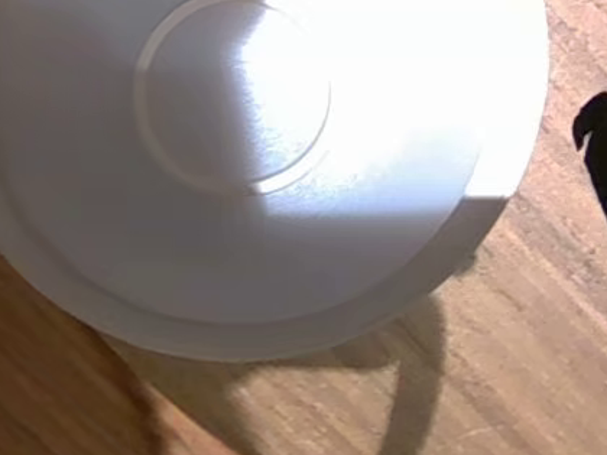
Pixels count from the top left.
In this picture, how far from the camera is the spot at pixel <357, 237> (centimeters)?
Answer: 12.1 cm
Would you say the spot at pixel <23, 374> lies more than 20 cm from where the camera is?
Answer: yep
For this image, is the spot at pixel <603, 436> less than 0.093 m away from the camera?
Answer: nope
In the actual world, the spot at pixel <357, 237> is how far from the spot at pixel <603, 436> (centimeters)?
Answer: 9.8 cm
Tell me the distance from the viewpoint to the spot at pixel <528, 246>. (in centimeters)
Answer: 18.3 cm
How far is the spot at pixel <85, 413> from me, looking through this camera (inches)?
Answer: 11.9 in
